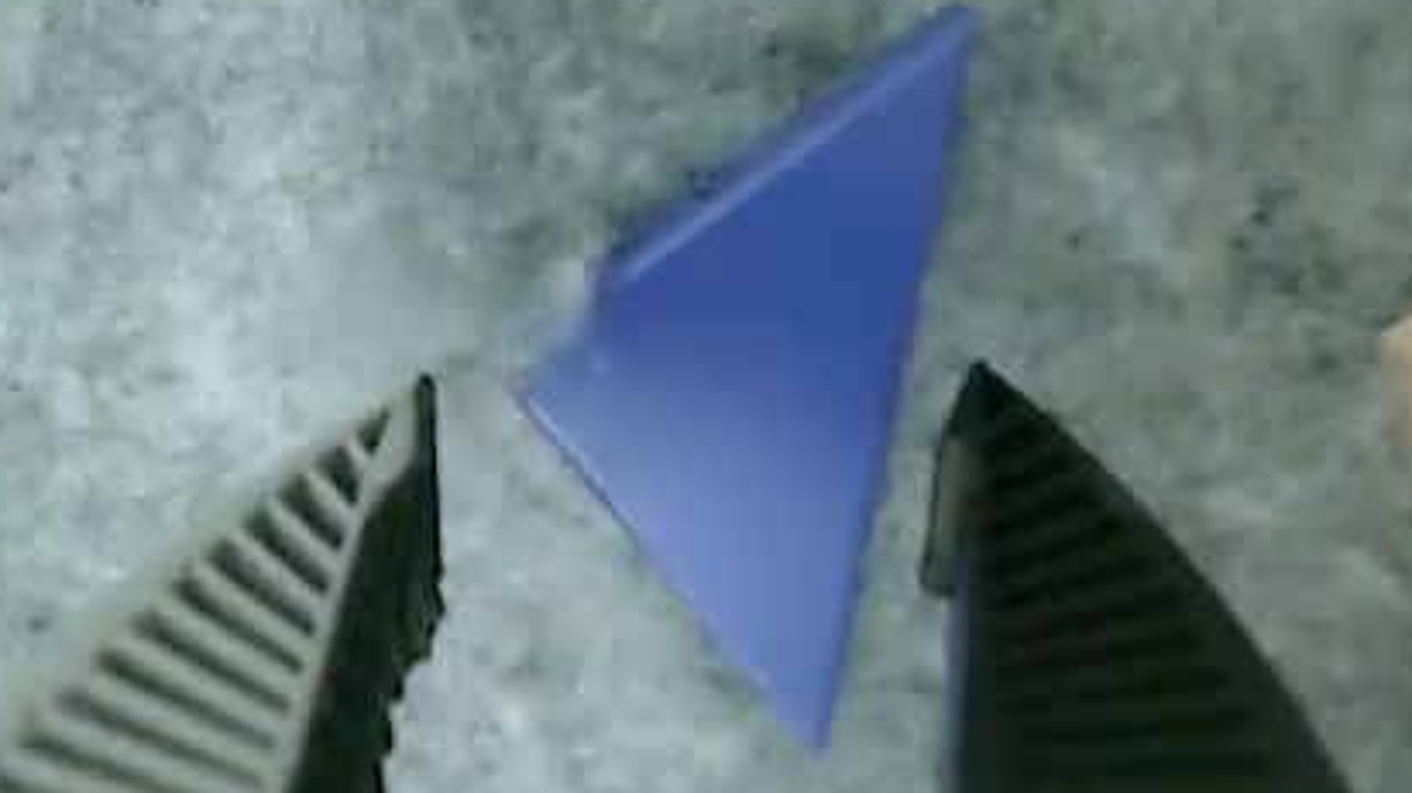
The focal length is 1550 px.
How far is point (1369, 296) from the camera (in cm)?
13.9
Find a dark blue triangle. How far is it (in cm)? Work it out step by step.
Location: (767, 331)
Endpoints: (588, 309), (903, 379)
Size in the image = sqrt((903 - 588)**2 + (379 - 309)**2) = 323 px
Real size ~ 2.7 cm
Depth = focal length * real size / size in the image = 1550 * 2.7 / 323 = 13.0 cm
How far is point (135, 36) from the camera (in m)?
0.13
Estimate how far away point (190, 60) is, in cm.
13.1
